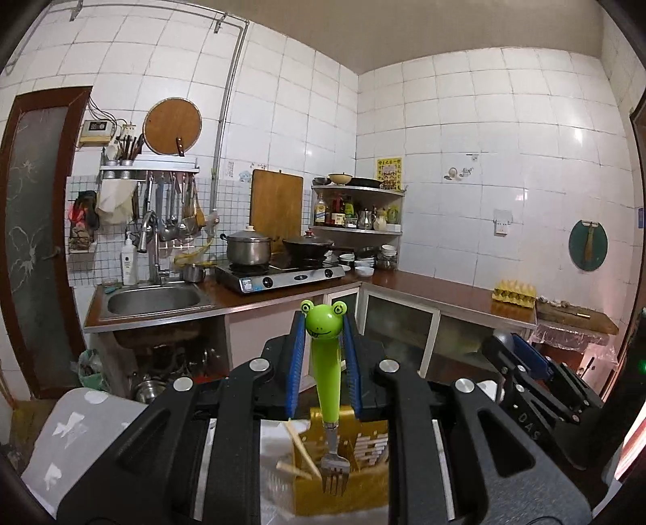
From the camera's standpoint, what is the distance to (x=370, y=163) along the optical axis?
215.9 centimetres

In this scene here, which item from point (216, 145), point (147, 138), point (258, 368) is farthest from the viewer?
point (216, 145)

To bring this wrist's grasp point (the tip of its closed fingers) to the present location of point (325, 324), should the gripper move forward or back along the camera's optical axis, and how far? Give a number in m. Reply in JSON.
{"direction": "back", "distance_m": 0.024}

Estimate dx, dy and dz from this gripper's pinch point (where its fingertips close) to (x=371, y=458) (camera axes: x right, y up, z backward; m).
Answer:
(0.074, -0.269, -0.152)

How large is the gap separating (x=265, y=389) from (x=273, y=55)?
2.16 m

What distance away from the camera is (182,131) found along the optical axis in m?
1.15

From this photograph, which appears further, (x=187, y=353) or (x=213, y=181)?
(x=213, y=181)

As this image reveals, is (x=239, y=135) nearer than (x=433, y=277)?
Yes

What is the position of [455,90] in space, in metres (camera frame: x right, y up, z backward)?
(1.075, 1.357, -1.479)

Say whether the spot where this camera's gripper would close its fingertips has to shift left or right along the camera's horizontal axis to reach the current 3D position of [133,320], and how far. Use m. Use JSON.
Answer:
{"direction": "left", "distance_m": 0.689}

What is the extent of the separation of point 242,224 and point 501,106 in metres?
2.09

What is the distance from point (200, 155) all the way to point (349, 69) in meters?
1.83

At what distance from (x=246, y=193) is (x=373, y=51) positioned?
5.730ft

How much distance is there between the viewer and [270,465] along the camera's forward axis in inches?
11.58

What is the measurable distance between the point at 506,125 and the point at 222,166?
2005 mm

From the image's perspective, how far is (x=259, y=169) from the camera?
1.58 meters

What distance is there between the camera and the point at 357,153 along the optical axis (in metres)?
2.25

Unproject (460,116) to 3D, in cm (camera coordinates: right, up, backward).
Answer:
(107.4, 110.0, -149.9)

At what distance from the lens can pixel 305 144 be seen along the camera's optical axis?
72.44 inches

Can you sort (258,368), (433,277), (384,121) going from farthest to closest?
(384,121) → (433,277) → (258,368)

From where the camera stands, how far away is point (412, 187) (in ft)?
6.20

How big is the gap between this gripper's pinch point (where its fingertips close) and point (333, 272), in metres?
1.38

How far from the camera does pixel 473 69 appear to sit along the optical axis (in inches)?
51.43

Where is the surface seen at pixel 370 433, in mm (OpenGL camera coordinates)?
(63, -237, -272)

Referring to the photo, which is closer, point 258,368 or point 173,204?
point 258,368

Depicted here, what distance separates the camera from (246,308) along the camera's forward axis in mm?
1025

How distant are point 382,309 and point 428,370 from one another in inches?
19.45
